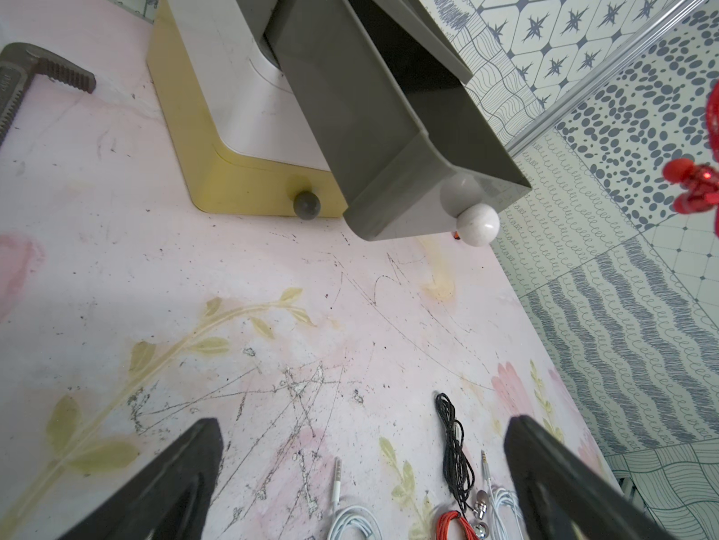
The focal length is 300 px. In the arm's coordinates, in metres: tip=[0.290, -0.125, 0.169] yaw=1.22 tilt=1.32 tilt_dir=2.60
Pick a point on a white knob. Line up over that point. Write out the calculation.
White knob: pixel (478, 223)
Going straight down, the gripper lands at: (213, 507)
Offset right in the image ≈ 0.075 m
Offset up in the image ≈ 0.130 m
Image right, in the arm's axes = (cos(yaw), sin(yaw)) = (cos(1.22), sin(1.22)) = (0.344, 0.939)
Image up, in the arm's axes = (-sin(yaw), cos(yaw)) = (-0.939, 0.344)
Move = offset right × image right + offset up × image up = 0.075 × (0.344, 0.939) + 0.130 × (-0.939, 0.344) = (-0.096, 0.115) m
Target = tip + move = (0.290, -0.125) + (-0.096, 0.115) = (0.194, -0.010) m
Length of the move = √((-0.096)² + 0.115²) = 0.150 m
Already lined up (within 0.02 m)? 0.150 ≥ 0.02, so no
